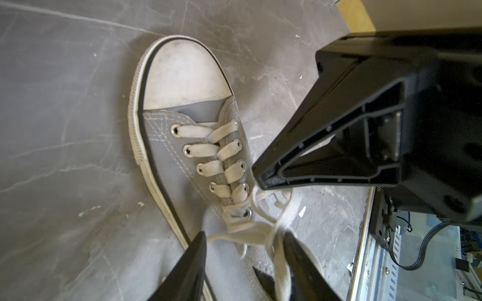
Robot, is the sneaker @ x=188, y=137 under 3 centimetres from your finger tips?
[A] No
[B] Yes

[A] No

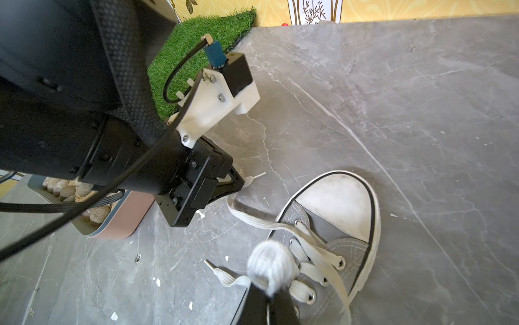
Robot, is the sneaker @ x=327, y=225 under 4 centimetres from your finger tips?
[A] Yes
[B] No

[B] No

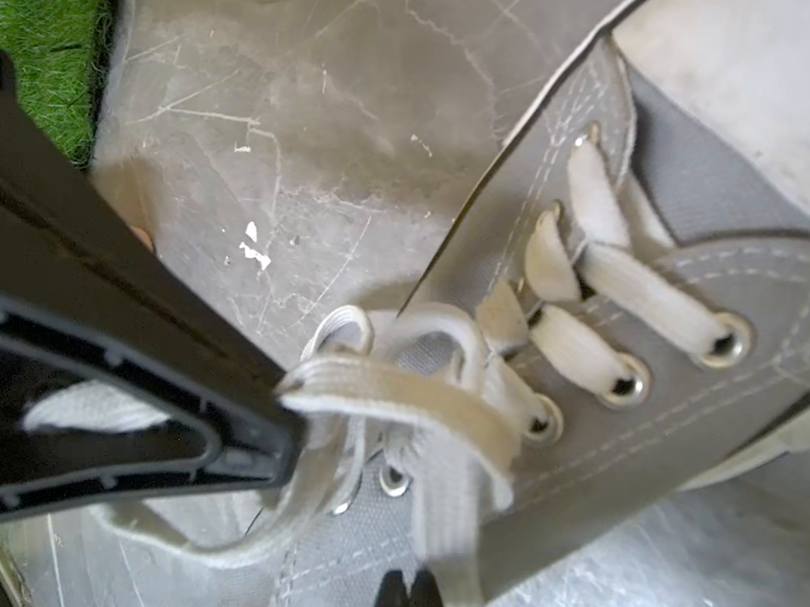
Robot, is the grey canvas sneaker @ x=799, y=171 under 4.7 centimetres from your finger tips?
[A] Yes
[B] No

[B] No

